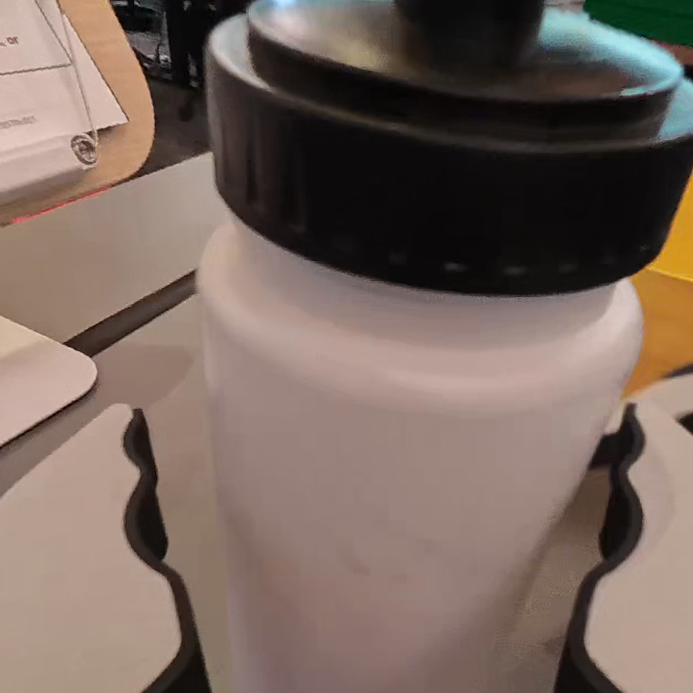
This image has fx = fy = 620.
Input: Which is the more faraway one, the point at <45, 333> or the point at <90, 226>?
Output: The more distant is the point at <90, 226>.
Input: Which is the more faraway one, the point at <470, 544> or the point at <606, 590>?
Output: The more distant is the point at <470, 544>.
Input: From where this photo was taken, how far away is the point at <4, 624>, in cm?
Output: That's 7.3 centimetres.
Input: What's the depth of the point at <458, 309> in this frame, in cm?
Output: 7.6 centimetres or so.
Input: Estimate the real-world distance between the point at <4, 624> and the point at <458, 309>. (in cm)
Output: Approximately 6.7 centimetres.
